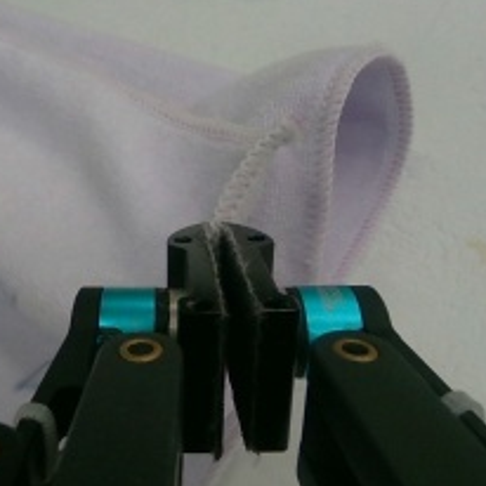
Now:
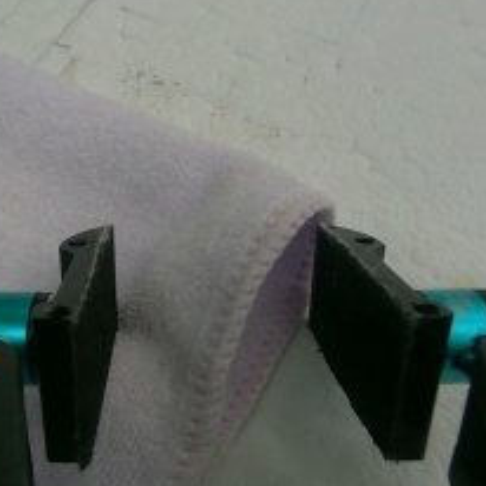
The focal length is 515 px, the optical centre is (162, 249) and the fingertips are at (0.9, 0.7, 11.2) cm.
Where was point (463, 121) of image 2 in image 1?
[473, 148]
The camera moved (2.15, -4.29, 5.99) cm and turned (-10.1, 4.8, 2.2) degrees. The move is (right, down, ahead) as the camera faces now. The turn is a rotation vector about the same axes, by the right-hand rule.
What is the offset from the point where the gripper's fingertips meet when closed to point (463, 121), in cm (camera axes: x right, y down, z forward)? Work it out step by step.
Same point in image 1: (473, 148)
Lens distortion: small
Corrected for the turn = (473, 148) rotated by (10.1, -4.8, -2.2) degrees = (425, 45)
Shift in y = 45 − 121 = -76 px
Pixels from centre = 45 − 249 = -204 px
Depth = (focal length × move down − pixels from centre × move ahead) / shift = (515 × (-4.29) − (-204) × 5.99) / (-76) = (-2209.35 − (-1221.96)) / (-76) = -987.39 / (-76) = 13.0 cm
Right of the camera = (x − centre x) × depth / focal length = (463 − 162) × 13.0 / 515 = 7.6 cm
Down from the camera = (y − centre y) × depth / focal length = (121 − 249) × 13.0 / 515 = -3.2 cm
From the fingertips = (right, down, depth) − fingertips = (7.6, -3.2, 13.0) − (0.9, 0.7, 11.2) = (6.7, -3.9, 1.8) cm
Would the fingertips close on that exact spot? no
